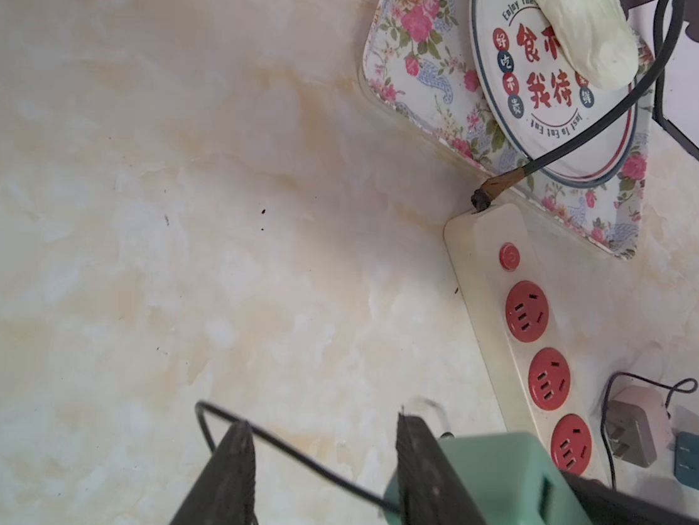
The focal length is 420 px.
Quick one: fingertip distance to the green charger plug located at column 536, row 517?
A. 1.0 in
B. 2.1 in
Answer: B
